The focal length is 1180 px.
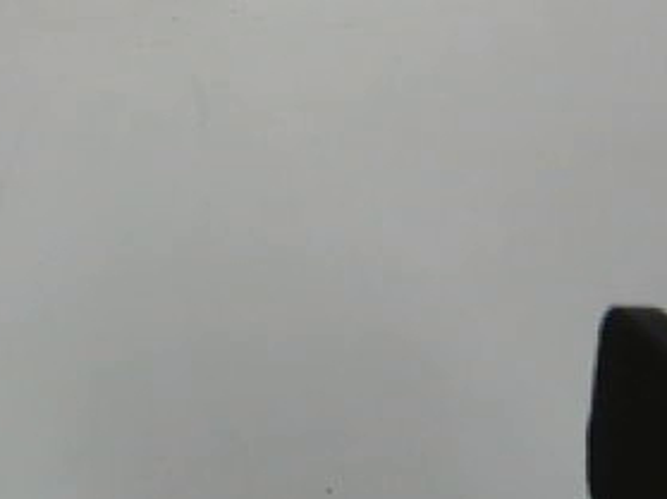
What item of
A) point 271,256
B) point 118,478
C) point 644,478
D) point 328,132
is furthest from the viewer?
point 328,132

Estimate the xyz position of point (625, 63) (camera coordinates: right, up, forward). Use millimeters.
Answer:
(122, 79, 506)

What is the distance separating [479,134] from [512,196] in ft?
0.108

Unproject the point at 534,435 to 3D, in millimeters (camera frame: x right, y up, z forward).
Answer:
(66, -61, 408)

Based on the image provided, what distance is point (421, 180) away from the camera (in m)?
0.468

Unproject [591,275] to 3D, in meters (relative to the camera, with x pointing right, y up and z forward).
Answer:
(0.093, -0.009, 0.444)

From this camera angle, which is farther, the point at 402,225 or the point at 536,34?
the point at 536,34

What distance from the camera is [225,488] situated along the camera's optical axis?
1.284 ft

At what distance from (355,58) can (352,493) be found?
195 millimetres

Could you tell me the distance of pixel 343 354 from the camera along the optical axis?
0.422m

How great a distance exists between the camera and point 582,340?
430 millimetres

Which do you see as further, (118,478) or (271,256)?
(271,256)

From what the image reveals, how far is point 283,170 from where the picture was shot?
18.46 inches

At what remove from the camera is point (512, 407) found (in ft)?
1.357

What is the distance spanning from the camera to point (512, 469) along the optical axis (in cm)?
40.1

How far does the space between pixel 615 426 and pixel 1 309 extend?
33.9cm

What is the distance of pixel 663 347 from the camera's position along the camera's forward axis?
0.112 meters

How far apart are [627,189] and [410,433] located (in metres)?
0.136

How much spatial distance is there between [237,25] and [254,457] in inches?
8.09

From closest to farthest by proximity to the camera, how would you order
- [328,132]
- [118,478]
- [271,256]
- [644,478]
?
1. [644,478]
2. [118,478]
3. [271,256]
4. [328,132]

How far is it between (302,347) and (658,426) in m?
0.316

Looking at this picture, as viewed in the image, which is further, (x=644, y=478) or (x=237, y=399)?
(x=237, y=399)

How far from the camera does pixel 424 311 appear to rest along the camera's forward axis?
434 mm
